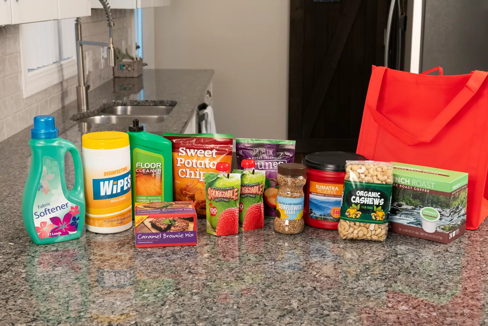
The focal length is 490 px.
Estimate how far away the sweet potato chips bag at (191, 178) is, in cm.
112.9
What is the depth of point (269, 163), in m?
1.144
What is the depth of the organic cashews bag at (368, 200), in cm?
102.6
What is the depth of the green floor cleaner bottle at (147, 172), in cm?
110.8
